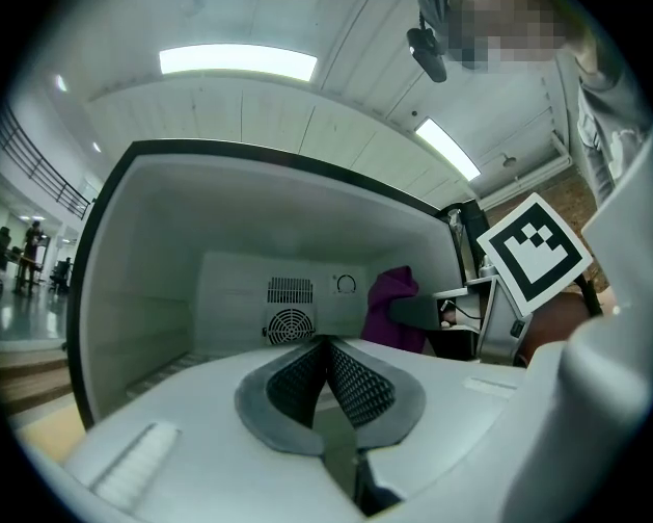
If you measured straight from the spot at (460, 251) to the round fan grille at pixel (291, 325) with a ruler, what would you get? In m, please. A rough figure will do. Leave out the unit.
Answer:
0.29
How far off is the round fan grille at pixel (291, 325) from whoever took this picture? In m, please. A rough figure will do. Leave out the unit.
Answer:
0.27
what is distance of the spot at (242, 243) to the camera
In m, please. A rough figure will do. Leave out the unit.
Answer:
0.22
